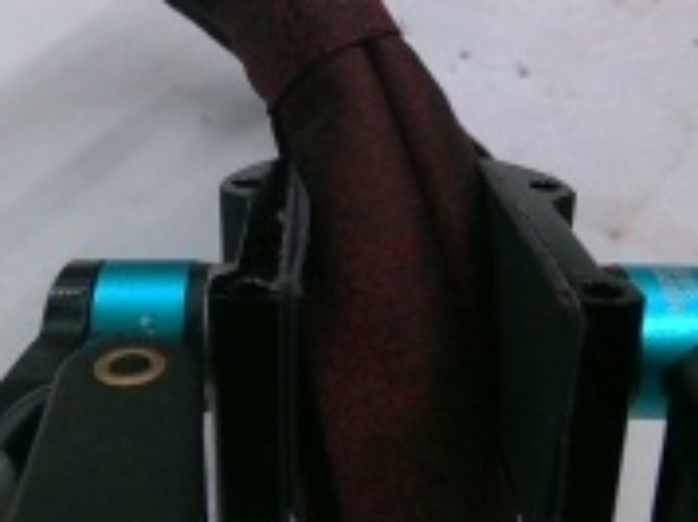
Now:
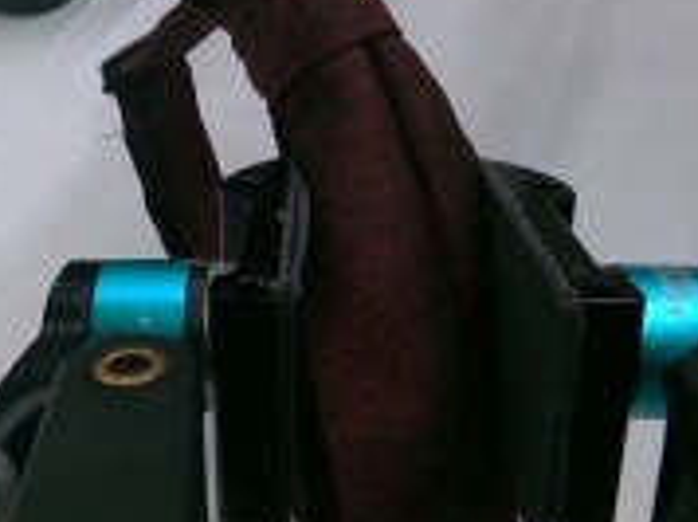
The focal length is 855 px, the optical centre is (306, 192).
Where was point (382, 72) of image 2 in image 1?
on the gripper
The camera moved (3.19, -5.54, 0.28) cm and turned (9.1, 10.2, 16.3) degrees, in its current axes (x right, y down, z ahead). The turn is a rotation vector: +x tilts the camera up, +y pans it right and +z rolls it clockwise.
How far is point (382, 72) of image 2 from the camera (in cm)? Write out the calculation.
In image 1: it moves with the camera, so can't triangulate
Depth ≈ 9.0 cm
